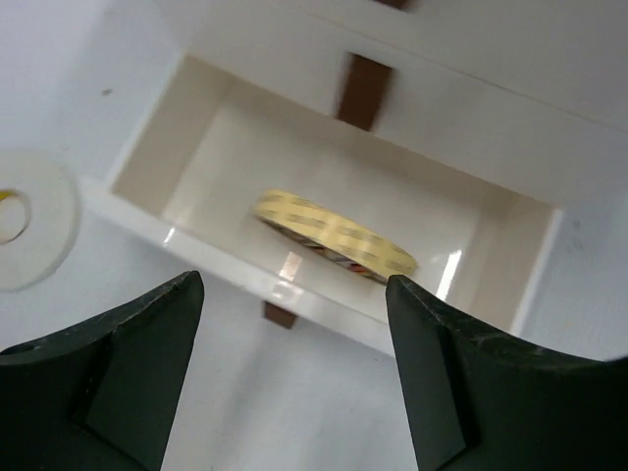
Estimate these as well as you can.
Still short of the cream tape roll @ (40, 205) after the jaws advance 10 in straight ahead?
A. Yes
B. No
B
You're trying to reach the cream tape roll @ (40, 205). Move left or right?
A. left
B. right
A
